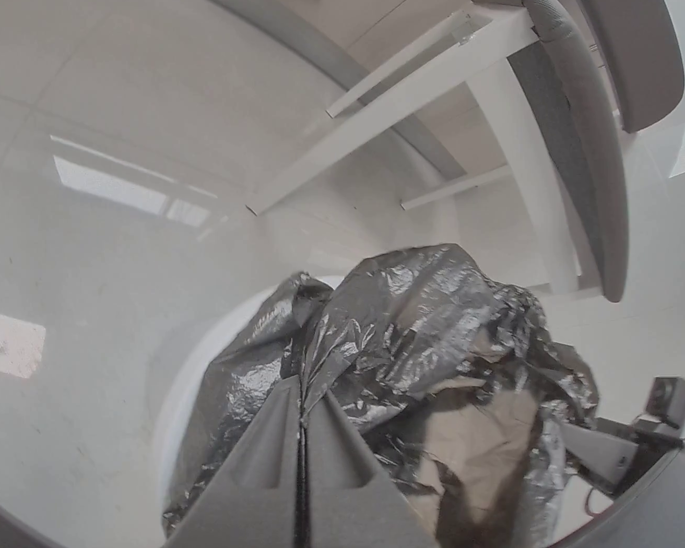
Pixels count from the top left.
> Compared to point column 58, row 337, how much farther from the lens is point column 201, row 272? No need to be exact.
It's 14 cm deeper.
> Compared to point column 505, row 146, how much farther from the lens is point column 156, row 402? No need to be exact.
It's 6 cm deeper.
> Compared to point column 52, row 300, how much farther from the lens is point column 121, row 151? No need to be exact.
It's 7 cm deeper.
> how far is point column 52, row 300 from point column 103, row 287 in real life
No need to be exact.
roughly 6 cm
